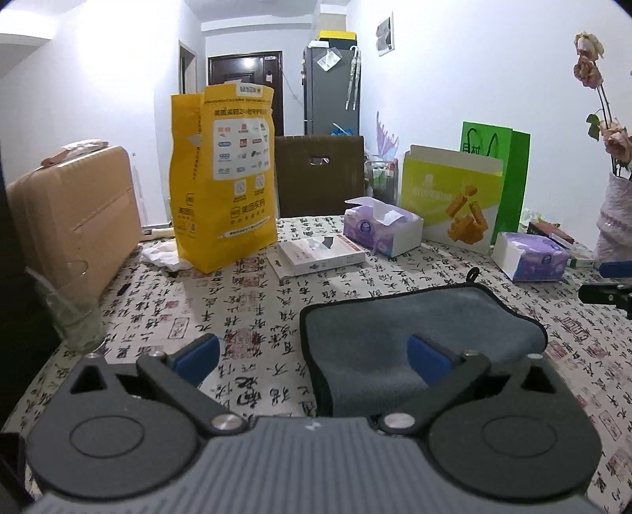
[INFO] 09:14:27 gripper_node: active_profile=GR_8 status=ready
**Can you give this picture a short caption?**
Cluttered table with a calligraphy-print cloth

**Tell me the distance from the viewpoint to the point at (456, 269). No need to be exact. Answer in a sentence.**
I'd estimate 49 centimetres.

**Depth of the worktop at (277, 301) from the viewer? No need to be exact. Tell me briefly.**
42 centimetres or so.

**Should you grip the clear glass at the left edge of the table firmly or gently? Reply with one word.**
Gently

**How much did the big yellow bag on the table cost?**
I can't tell the price of the yellow bag from the photo.

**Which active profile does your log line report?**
The log line reports GR_8 as the active profile.

